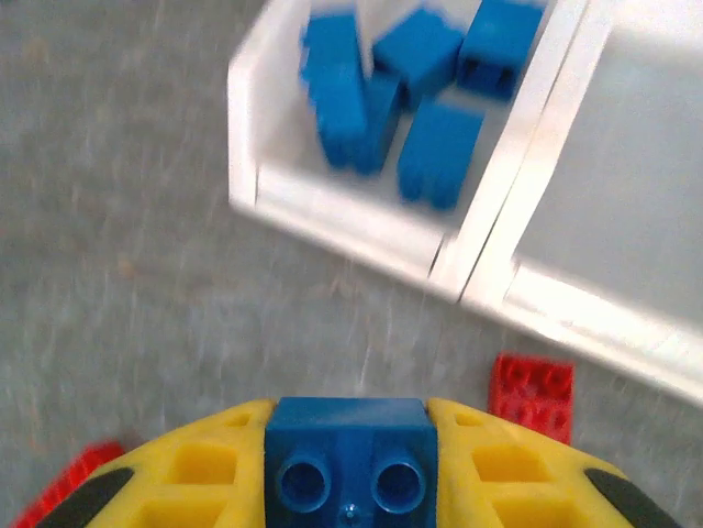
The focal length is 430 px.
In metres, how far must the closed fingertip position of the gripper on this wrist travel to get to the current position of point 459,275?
0.101

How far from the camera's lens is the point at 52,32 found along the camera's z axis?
29.7cm

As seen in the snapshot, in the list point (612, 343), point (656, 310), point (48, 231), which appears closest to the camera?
point (612, 343)

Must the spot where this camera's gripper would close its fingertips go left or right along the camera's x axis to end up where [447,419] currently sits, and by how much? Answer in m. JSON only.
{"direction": "right", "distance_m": 0.017}

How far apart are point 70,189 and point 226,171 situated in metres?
0.100

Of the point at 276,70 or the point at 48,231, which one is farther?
the point at 48,231

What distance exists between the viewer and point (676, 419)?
19.1 cm

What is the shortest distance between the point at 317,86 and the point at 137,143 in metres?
0.152

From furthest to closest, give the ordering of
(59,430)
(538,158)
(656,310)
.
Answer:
(59,430)
(656,310)
(538,158)

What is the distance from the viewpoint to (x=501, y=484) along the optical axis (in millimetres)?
60

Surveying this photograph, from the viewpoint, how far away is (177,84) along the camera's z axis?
272 mm

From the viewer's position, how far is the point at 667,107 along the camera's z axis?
22.6cm

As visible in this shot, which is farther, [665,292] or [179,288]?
[179,288]

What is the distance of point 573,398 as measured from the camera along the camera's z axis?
0.198 metres

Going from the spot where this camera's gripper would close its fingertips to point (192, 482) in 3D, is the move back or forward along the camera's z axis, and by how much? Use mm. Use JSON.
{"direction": "back", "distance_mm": 23}

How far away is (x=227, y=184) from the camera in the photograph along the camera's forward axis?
0.249m

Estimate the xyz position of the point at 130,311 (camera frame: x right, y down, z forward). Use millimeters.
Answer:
(-125, 28, 236)

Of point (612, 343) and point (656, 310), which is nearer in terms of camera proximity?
point (612, 343)

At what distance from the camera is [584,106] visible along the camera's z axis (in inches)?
9.11

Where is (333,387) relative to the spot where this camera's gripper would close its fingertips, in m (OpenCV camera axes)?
(-0.012, 0.028, 0.119)

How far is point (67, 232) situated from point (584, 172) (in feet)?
0.966

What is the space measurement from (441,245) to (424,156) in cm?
4.8

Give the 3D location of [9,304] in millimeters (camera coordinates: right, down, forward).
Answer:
(-201, 25, 246)

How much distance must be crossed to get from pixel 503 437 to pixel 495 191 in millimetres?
102

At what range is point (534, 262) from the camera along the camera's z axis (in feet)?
0.700

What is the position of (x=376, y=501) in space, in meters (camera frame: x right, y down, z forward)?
(0.003, 0.040, 0.071)

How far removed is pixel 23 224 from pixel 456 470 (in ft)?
0.973
